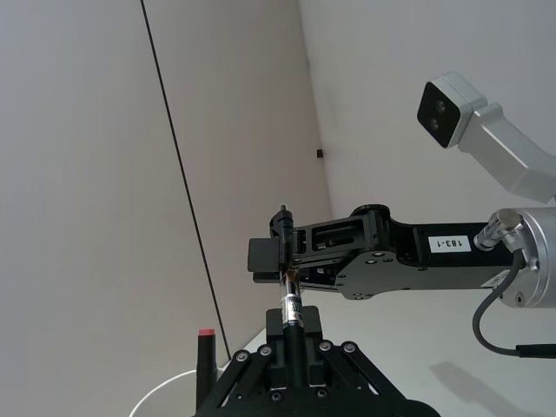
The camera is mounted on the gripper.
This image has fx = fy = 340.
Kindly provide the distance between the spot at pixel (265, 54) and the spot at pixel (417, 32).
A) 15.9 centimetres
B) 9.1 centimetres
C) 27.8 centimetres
C
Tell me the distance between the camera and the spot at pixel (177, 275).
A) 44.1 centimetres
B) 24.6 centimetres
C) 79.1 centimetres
A
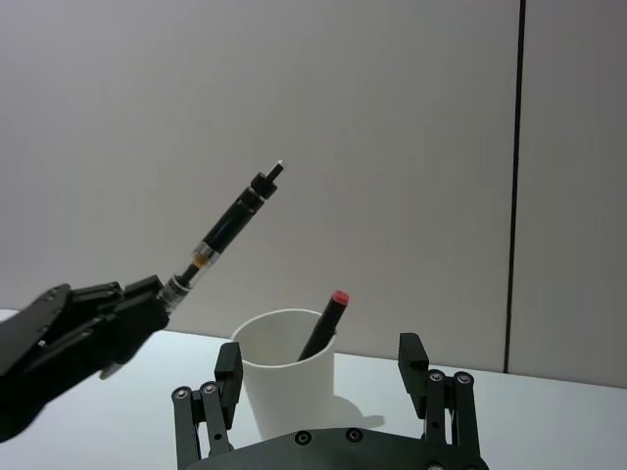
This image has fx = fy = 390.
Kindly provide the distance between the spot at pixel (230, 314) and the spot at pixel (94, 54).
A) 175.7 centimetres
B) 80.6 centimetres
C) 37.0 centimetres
C
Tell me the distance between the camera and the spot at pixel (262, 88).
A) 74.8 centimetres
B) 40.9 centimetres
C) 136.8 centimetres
B
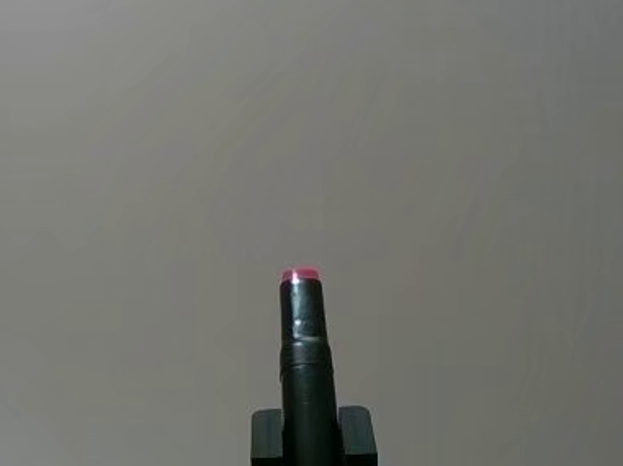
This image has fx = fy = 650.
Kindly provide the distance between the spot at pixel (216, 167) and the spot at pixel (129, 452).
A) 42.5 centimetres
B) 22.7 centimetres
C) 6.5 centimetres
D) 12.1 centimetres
B
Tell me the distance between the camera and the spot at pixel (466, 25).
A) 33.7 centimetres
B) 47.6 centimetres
A
